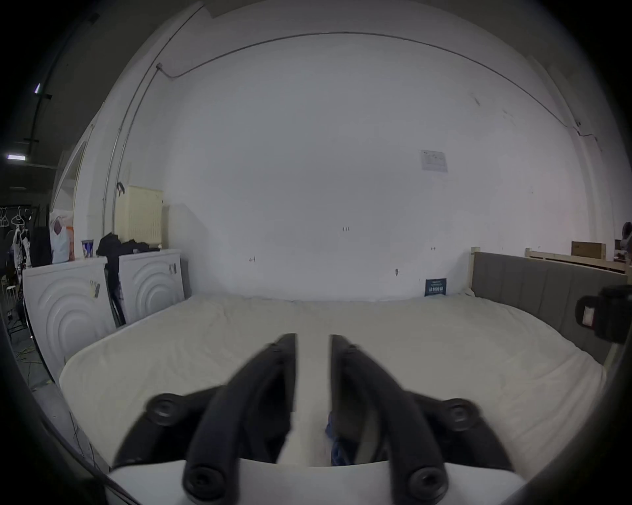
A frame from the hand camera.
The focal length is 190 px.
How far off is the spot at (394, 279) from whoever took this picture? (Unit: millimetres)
I'd say 1165 mm.

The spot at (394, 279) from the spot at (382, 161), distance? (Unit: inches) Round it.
~32 in

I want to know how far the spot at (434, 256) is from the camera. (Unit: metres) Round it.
1.13 m, roughly.

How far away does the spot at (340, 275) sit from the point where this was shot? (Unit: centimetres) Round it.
The camera is 120 cm from the spot at (340, 275).

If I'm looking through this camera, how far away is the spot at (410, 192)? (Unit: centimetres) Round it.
The spot at (410, 192) sits about 111 cm away.

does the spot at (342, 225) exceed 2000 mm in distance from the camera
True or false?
false

